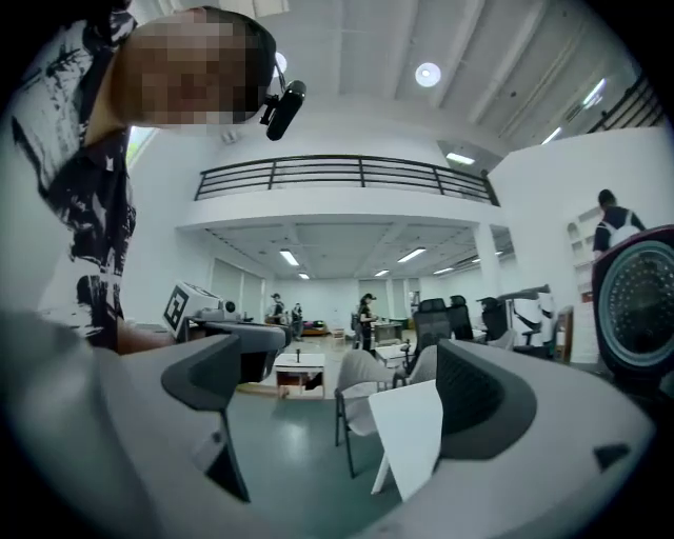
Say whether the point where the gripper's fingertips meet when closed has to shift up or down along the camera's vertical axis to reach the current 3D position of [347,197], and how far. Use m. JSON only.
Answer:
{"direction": "up", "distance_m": 1.033}

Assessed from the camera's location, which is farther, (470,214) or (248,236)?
(248,236)

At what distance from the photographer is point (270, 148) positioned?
2.710 meters

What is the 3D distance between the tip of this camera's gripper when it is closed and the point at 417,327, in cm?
216.1

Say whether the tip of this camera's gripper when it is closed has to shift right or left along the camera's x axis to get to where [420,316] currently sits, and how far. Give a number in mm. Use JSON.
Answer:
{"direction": "right", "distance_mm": 1109}

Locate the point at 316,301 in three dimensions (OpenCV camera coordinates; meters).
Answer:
(-0.757, 1.471, 6.143)

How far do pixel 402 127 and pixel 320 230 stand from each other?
323.8 centimetres

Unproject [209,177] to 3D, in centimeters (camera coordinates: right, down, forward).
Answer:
(-256.4, -176.5, 247.6)

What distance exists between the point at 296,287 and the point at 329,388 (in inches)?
187.69

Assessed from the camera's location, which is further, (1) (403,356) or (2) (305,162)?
(2) (305,162)

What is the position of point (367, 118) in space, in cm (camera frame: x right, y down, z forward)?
(74.7, -348.0, 296.0)

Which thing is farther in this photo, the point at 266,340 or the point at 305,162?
the point at 305,162

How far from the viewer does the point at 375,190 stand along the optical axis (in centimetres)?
226.1

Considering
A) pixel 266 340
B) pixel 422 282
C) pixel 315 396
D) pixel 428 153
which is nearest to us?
pixel 266 340

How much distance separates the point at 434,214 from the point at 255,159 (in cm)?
345.4

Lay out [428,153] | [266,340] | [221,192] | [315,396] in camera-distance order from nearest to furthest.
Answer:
1. [266,340]
2. [315,396]
3. [221,192]
4. [428,153]

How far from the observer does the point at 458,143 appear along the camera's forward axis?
306.7cm

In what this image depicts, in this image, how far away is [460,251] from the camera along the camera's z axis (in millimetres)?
4140

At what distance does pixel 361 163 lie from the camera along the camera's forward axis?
8.446 feet

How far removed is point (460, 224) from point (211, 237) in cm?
524.0

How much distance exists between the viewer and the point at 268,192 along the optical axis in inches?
87.02

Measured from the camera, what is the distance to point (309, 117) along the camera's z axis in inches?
115.09

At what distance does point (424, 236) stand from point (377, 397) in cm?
363.8

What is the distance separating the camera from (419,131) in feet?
9.770

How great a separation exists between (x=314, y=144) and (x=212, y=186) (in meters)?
2.191

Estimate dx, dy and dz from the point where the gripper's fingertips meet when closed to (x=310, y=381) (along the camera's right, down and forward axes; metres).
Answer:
(-0.322, 1.462, 1.660)

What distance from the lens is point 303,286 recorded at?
6332 mm
